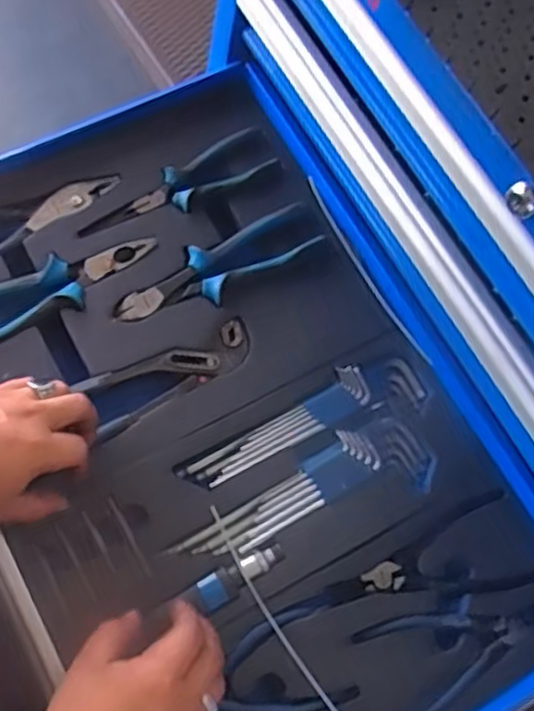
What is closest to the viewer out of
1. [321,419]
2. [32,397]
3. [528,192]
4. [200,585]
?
[528,192]

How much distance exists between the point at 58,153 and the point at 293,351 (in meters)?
0.285

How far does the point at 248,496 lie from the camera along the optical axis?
0.578m

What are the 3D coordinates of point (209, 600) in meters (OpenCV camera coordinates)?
(-0.045, 0.189, 0.541)

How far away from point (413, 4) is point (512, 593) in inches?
17.44

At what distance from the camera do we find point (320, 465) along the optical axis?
23.41 inches

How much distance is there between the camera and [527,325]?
1.850ft

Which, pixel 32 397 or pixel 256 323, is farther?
pixel 256 323

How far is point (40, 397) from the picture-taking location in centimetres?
49.4

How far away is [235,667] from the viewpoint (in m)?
0.530

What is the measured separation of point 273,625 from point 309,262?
30.5 cm

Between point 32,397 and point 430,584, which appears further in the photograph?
point 430,584

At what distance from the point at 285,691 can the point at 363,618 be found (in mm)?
82

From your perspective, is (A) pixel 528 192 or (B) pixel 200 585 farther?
(B) pixel 200 585

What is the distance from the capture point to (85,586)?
0.525m

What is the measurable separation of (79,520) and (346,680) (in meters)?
0.234

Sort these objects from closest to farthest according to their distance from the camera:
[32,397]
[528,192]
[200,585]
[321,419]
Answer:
[528,192] < [32,397] < [200,585] < [321,419]

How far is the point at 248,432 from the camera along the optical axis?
1.943 ft

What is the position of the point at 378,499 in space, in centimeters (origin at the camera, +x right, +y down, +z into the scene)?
(8.8, 11.7, 59.1)

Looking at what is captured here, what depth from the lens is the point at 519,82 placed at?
43.5 cm

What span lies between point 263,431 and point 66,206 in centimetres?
26.8

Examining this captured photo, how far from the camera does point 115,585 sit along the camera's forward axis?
20.86 inches

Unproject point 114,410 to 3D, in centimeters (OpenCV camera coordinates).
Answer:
(-12.7, 4.6, 57.1)
